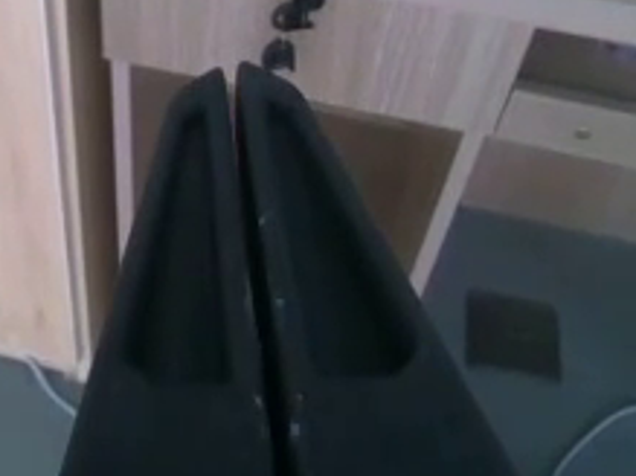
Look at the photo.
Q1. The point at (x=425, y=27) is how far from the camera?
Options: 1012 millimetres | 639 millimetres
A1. 639 millimetres

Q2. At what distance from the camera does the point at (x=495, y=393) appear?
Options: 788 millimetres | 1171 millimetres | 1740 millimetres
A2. 1171 millimetres

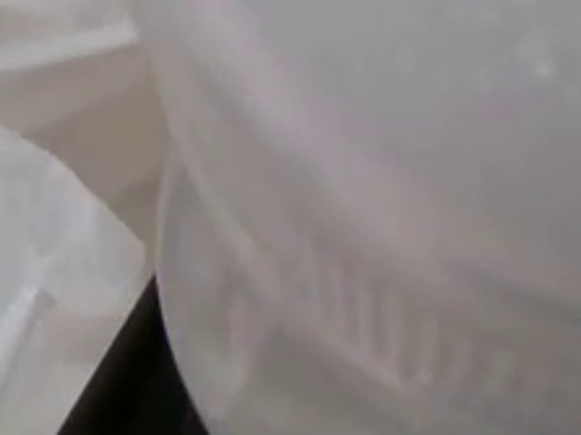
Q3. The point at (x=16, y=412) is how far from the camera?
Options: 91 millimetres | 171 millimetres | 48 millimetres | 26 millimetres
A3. 171 millimetres

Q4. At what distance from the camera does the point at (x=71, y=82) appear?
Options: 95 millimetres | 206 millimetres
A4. 206 millimetres

